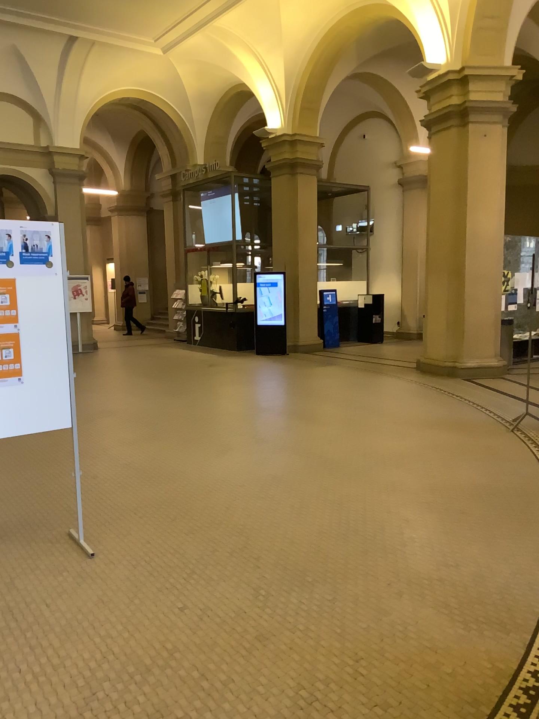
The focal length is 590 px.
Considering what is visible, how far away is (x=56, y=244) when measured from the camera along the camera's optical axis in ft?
11.2

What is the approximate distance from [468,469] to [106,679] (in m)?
3.36

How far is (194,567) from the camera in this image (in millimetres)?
3287

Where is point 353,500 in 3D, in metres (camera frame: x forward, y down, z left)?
(4.25, 1.06, -0.61)

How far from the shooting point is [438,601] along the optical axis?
9.53ft

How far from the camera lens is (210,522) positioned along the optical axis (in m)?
3.91

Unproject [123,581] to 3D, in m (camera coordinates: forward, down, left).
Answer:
(3.14, 1.21, 0.76)

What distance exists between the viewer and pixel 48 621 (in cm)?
278

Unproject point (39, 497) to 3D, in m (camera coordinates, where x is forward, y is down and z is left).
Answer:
(4.30, 1.05, 1.66)

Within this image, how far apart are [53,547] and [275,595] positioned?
1427mm

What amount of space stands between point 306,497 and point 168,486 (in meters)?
1.08

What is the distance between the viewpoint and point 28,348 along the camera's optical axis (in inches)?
132

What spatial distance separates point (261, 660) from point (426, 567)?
1186 millimetres

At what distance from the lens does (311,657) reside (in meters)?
2.49

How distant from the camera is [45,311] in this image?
339 cm

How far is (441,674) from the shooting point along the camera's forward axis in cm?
238
